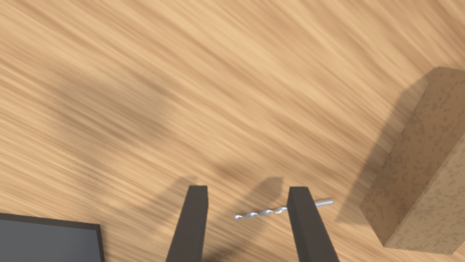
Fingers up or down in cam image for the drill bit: Down.
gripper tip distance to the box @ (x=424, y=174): 8cm.
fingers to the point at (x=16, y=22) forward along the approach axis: 2cm.
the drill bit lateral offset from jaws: Right by 2cm.
